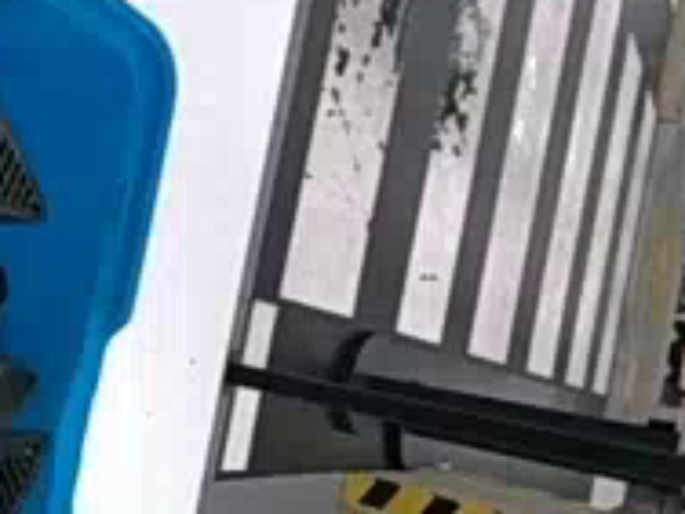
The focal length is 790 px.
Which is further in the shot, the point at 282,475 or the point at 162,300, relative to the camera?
the point at 282,475

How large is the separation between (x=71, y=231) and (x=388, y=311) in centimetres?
216.9

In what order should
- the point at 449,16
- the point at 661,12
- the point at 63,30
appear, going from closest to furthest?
the point at 63,30 < the point at 449,16 < the point at 661,12

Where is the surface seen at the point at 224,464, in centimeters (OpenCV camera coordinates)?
(-27.5, 48.2, 179.1)

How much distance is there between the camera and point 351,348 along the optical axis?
2.27 m

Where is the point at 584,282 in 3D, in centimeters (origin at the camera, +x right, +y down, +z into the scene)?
(139.0, 15.5, 464.2)

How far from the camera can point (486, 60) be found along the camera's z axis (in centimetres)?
293.2

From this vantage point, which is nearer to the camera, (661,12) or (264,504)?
(264,504)

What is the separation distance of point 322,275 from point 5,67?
1796mm

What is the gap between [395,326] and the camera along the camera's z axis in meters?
2.51

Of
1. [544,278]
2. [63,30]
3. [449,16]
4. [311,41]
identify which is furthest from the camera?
[544,278]

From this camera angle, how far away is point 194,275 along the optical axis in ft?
1.48

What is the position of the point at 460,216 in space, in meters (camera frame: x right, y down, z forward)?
(0.418, -0.138, 2.875)

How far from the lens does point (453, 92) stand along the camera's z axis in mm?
2711

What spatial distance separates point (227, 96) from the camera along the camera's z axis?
1.509 ft

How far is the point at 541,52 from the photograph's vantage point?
3430mm

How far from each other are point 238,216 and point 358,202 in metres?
1.76

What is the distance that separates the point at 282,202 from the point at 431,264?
930 millimetres

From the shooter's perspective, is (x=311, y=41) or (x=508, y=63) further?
(x=508, y=63)

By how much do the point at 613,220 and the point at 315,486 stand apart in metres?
3.47

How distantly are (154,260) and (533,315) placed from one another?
3536 millimetres

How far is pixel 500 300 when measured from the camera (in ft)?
11.01

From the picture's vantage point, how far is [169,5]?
41.3cm
